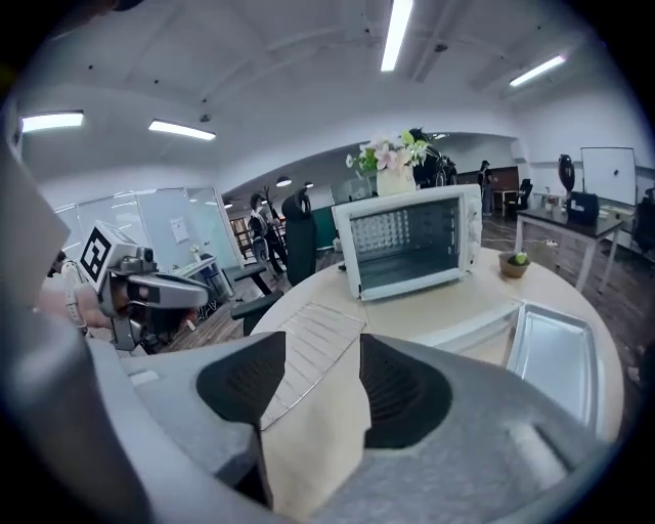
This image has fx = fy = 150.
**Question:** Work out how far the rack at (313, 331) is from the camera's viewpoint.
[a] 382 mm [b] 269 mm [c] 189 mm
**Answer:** a

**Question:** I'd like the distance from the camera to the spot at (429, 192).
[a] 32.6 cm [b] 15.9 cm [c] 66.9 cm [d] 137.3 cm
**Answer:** a

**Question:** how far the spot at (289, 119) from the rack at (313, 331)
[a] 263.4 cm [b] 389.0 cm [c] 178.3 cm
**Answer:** b

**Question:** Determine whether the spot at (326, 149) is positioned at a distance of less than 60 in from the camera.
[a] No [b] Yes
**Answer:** a

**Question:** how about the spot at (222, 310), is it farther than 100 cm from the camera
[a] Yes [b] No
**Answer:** a

